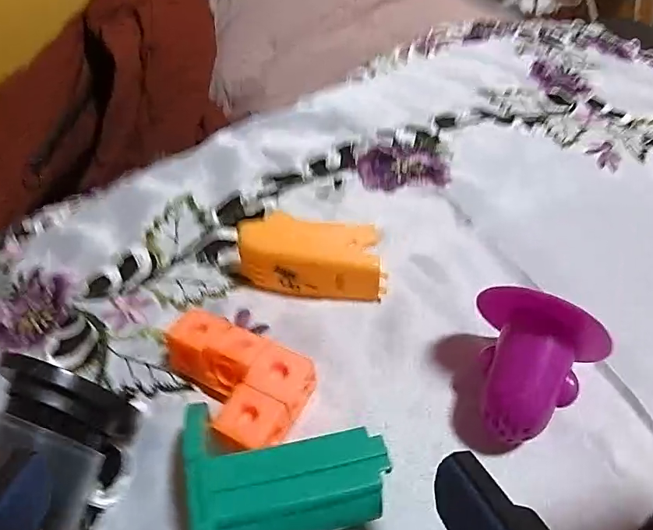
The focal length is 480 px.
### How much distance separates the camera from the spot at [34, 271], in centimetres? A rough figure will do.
26 centimetres.

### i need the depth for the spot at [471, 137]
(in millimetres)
Maybe 310 millimetres.

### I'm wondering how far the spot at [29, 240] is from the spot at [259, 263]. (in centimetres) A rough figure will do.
Close to 19 centimetres.

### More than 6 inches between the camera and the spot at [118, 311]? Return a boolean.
true

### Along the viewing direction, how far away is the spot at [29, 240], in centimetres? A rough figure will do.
About 29 centimetres from the camera.

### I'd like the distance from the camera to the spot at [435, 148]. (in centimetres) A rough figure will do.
The spot at [435, 148] sits about 30 centimetres away.

